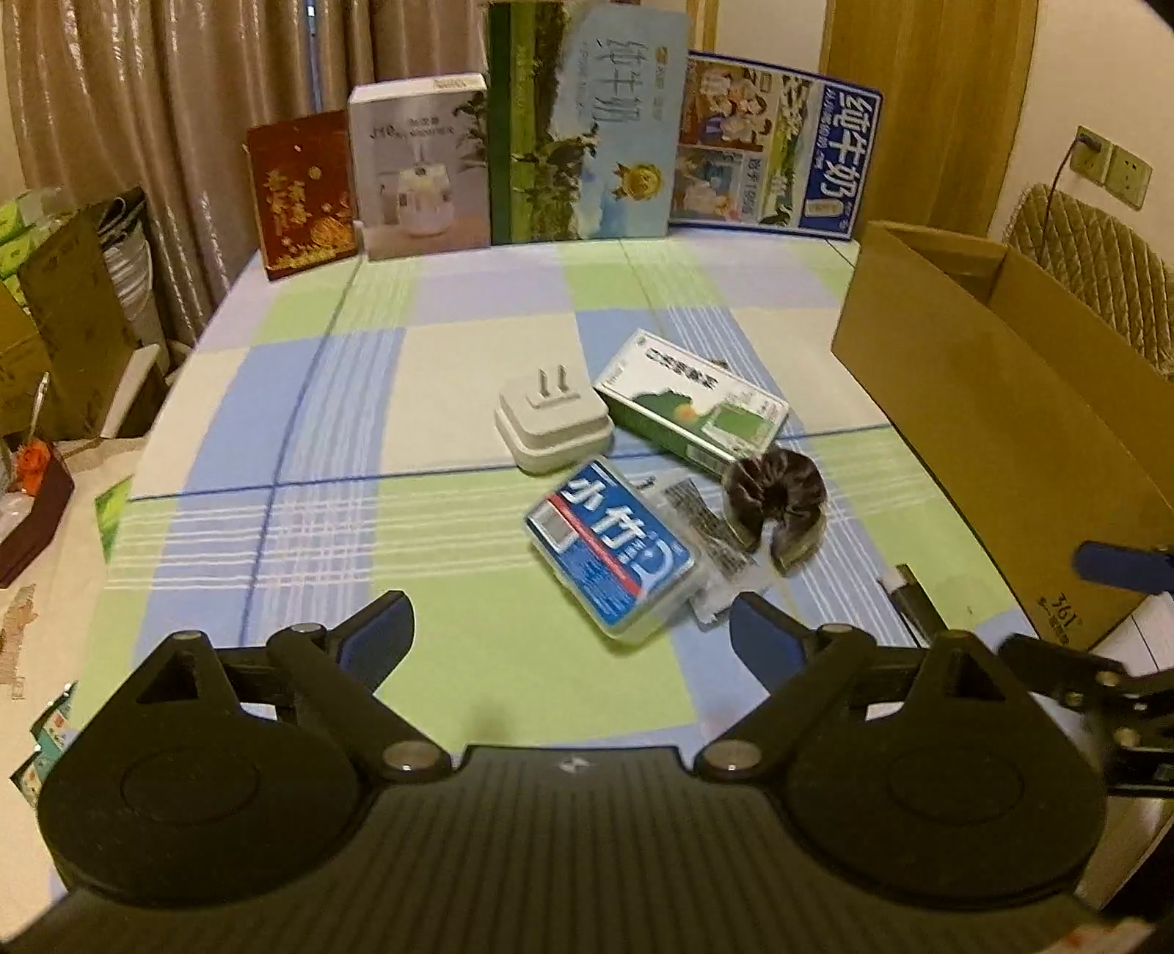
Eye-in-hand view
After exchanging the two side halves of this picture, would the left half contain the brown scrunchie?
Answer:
Yes
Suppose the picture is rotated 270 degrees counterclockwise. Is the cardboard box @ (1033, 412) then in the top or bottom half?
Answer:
Bottom
